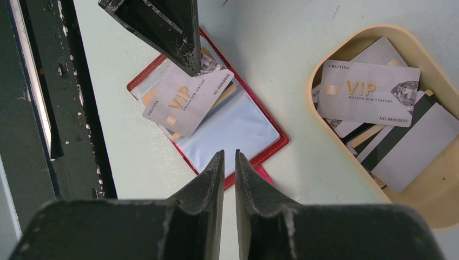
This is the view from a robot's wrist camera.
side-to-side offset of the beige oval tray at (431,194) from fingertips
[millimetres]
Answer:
For the beige oval tray at (431,194): 206 millimetres to the right.
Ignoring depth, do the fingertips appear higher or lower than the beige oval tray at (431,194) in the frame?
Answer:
In the frame, the fingertips appear higher than the beige oval tray at (431,194).
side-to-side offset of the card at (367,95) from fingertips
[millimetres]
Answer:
For the card at (367,95): 127 millimetres to the right.
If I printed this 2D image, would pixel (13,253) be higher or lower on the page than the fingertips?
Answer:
In the 2D image, pixel (13,253) appears lower than the fingertips.
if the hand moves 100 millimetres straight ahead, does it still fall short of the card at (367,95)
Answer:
No.
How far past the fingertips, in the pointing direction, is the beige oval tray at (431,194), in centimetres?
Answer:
1.6 centimetres along the approach axis.
